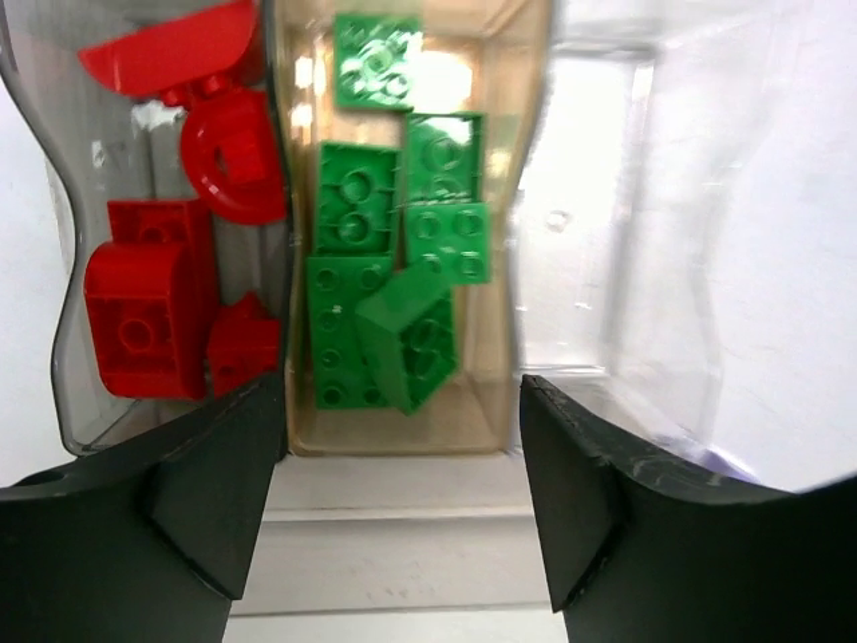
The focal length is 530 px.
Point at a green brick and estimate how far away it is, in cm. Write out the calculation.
Position in the image: (406, 331)
Opposite edges: (369, 361), (453, 319)
Size in pixels = sqrt((453 - 369)^2 + (361 - 319)^2) = 94 px
Actual size ≈ 3.4 cm
Depth = focal length * actual size / size in pixels = 530 * 3.4 / 94 = 19.2 cm
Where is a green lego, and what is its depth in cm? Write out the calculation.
Position in the image: (445, 141)
Opposite edges: (406, 158), (481, 158)
Size in pixels = 481 - 406 = 75 px
Actual size ≈ 3.0 cm
Depth = focal length * actual size / size in pixels = 530 * 3.0 / 75 = 21.2 cm
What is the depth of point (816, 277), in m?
0.255
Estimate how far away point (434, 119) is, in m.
0.206
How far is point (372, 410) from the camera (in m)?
0.217
